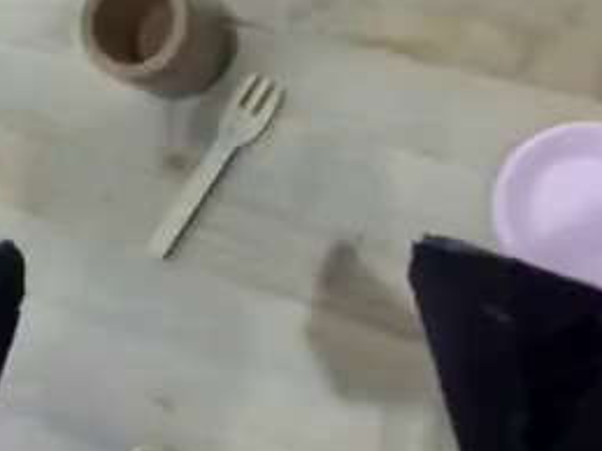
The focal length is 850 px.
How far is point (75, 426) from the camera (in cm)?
47.6
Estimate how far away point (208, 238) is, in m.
0.458
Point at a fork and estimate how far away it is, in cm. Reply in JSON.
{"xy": [217, 163], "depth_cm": 45.8}
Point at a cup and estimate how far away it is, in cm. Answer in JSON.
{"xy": [142, 31], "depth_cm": 46.8}
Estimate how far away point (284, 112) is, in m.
0.449
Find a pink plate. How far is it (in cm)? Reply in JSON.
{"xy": [586, 201], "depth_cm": 39.4}
